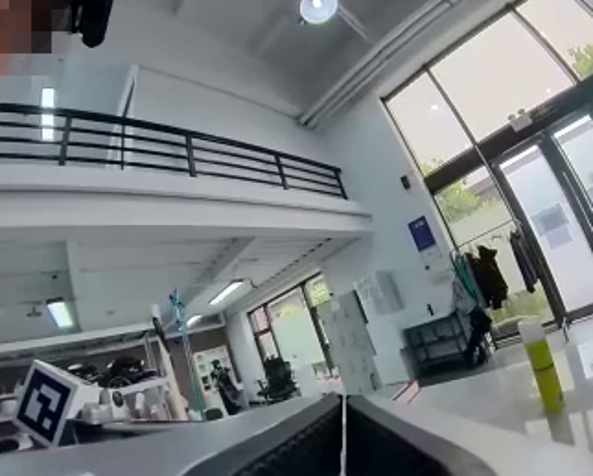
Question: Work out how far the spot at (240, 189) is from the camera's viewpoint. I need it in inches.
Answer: Looks like 120.2 in.

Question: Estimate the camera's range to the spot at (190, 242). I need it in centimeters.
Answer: Its depth is about 344.1 cm.

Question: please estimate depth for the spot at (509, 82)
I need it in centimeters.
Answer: Approximately 296.3 cm.

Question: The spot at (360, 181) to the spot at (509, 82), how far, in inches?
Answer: I'd say 107.9 in.

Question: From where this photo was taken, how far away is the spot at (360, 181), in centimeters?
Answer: Roughly 448.5 cm.

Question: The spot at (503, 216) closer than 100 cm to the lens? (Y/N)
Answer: N

